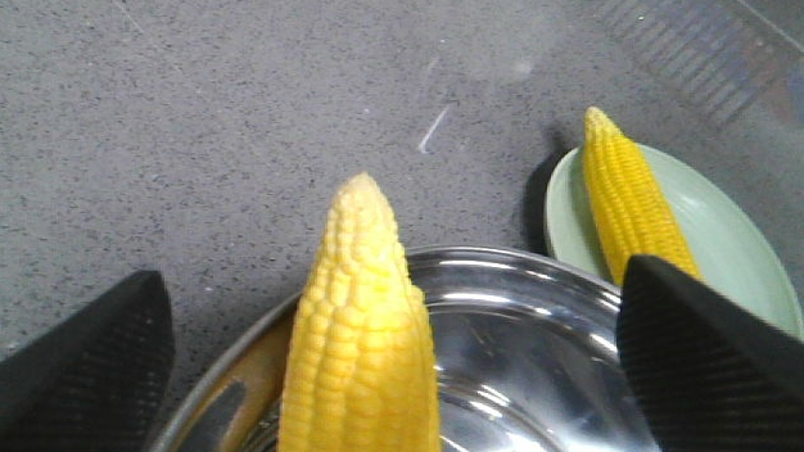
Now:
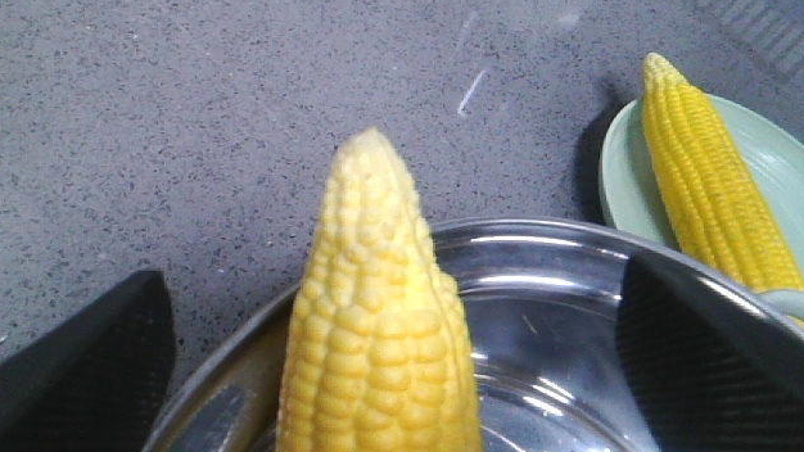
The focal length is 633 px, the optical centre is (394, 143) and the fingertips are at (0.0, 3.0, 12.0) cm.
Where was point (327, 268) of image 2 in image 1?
[327, 278]
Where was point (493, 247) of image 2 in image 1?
[451, 269]
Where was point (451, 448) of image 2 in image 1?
[417, 417]
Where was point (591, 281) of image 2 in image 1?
[528, 300]
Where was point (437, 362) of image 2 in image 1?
[408, 351]
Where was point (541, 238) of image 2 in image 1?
[491, 263]
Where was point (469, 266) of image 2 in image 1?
[431, 284]
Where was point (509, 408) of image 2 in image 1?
[455, 411]
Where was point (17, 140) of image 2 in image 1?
[25, 165]
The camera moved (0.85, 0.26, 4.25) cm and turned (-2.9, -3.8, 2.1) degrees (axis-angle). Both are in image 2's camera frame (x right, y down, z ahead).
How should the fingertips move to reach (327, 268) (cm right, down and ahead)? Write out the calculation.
In image 1: (327, 278)
Lens distortion: small
Corrected for the turn = (327, 278) rotated by (2.9, 3.8, -2.1) degrees = (374, 246)
Disparity in x = 374 - 327 = 47 px
Pixels from centre = 374 - 394 = -20 px
Depth = (focal length · move right - pixels from centre · move ahead) / disparity = (633 · 0.85 - (-20) · 4.25) / 47 = (538.05 - (-85)) / 47 = 623.05 / 47 = 13.3 cm
Right of the camera = (x - centre x) · depth / focal length = (327 - 394) · 13.3 / 633 = -1.4 cm
Down from the camera = (y - centre y) · depth / focal length = (268 - 143) · 13.3 / 633 = 2.6 cm
Offset = (right, down, depth) - fingertips = (-1.4, 2.6, 13.3) - (0.0, 3.0, 12.0) = (-1.4, -0.4, 1.3) cm
Between the fingers? maybe
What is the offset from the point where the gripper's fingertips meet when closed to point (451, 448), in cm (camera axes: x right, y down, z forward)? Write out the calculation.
In image 1: (417, 417)
Lens distortion: small
Corrected for the turn = (417, 417) rotated by (2.9, 3.8, -2.1) degrees = (468, 379)
Disparity in y = 379 - 448 = -69 px
Pixels from centre = 379 - 143 = 236 px
Depth = (focal length · move down - pixels from centre · move ahead) / disparity = (633 · 0.26 - 236 · 4.25) / (-69) = (164.58 - 1003) / (-69) = -838.42 / (-69) = 12.2 cm
Right of the camera = (x - centre x) · depth / focal length = (451 - 394) · 12.2 / 633 = 1.1 cm
Down from the camera = (y - centre y) · depth / focal length = (448 - 143) · 12.2 / 633 = 5.9 cm
Offset = (right, down, depth) - fingertips = (1.1, 5.9, 12.2) - (0.0, 3.0, 12.0) = (1.1, 2.9, 0.2) cm
Between the fingers? no
